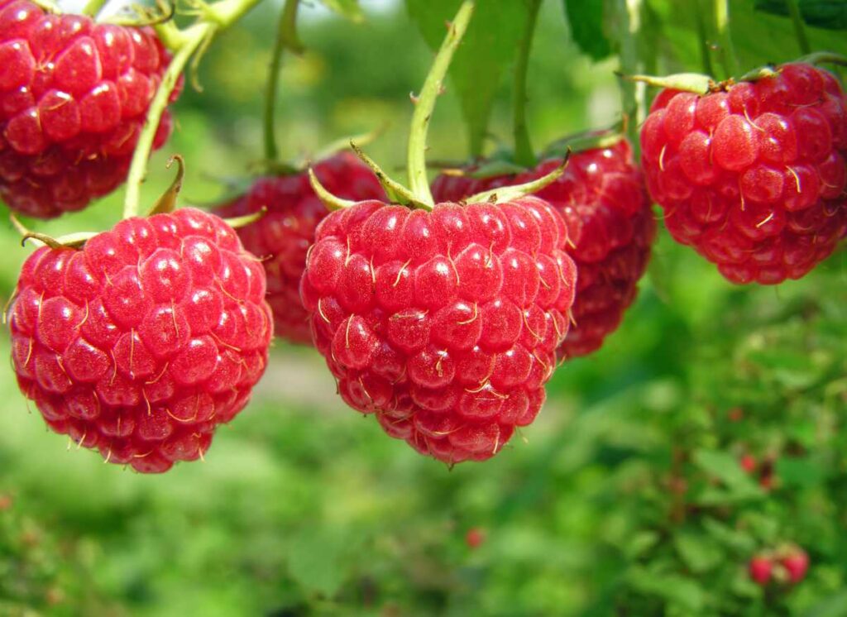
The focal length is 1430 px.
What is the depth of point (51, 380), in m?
0.12
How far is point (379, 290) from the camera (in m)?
0.11
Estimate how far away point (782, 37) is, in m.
0.13
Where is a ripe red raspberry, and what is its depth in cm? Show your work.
Pixel: (443, 317)
Opposite edges: (308, 258), (555, 365)
Span in pixels = √((555 − 308)² + (365 − 258)²) = 269 px
Physical span ≈ 2.1 cm
Depth = focal length × physical span ÷ span in pixels = 1430 × 2.1 ÷ 269 = 11.2 cm
